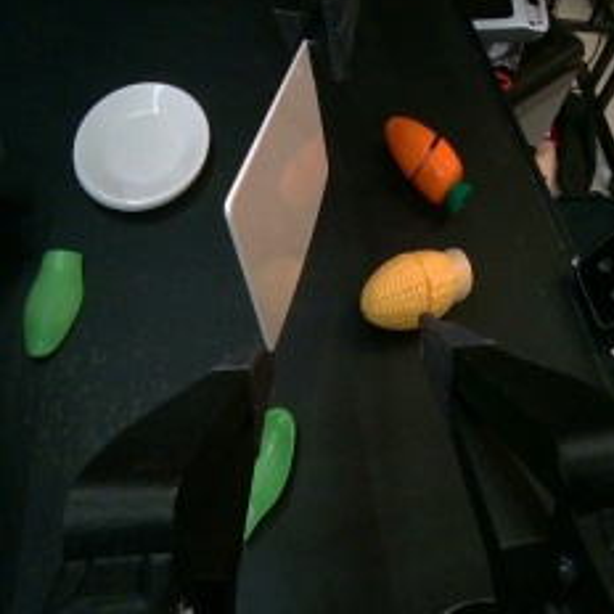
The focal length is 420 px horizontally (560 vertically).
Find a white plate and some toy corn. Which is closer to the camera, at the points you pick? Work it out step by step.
White plate: pixel (138, 146), depth ≈ 33.2 cm
Toy corn: pixel (408, 287), depth ≈ 27.0 cm
Comparison: 27.0 < 33.2
Closer: toy corn
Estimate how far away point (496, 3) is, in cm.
71.3
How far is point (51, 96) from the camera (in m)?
0.353
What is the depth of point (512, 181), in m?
0.372
